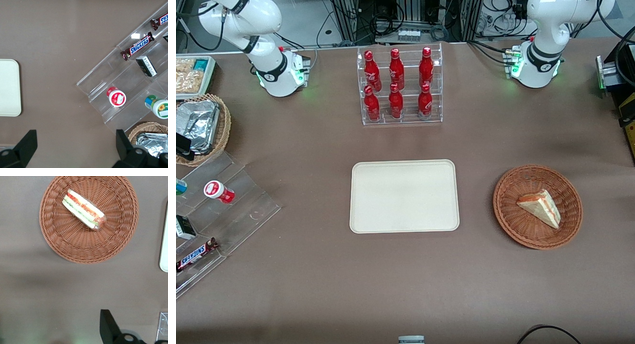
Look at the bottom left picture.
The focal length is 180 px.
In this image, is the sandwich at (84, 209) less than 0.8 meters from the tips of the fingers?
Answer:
yes
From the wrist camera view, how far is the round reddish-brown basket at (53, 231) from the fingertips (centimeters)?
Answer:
42.0 centimeters
